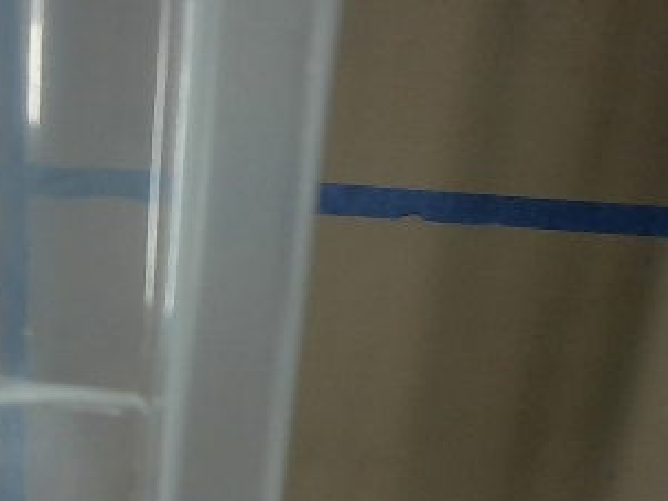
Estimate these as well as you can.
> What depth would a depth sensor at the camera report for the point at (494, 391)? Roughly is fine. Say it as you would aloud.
Three hundred thirty-three millimetres
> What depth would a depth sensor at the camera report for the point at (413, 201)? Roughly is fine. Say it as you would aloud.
Three hundred nine millimetres
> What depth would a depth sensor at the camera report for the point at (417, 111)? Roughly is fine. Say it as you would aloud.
Two hundred ninety-nine millimetres
